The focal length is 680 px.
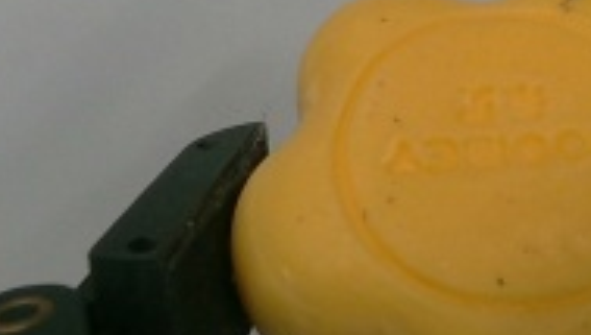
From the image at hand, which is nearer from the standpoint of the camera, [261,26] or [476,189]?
[476,189]

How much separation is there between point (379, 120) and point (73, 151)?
0.10 metres

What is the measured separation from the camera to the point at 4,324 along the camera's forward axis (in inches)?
2.80

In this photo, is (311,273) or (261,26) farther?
(261,26)

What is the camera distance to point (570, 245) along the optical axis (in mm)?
63

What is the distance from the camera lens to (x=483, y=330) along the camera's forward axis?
6.2 centimetres

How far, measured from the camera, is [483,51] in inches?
2.94

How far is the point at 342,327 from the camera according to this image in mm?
68

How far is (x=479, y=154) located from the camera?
69mm

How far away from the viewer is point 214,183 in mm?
83

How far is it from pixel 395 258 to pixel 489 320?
0.01 meters

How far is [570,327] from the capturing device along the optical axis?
60 mm

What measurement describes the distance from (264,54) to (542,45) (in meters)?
0.09

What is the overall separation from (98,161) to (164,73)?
0.02 meters

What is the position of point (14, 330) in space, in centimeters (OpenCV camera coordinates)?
(-2.6, 1.5, 7.0)

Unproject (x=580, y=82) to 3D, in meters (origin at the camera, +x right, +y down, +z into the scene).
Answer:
(0.031, -0.009, 0.070)

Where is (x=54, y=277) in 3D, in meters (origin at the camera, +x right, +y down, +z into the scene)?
(-0.046, 0.021, 0.144)

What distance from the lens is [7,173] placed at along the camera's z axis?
0.500 feet
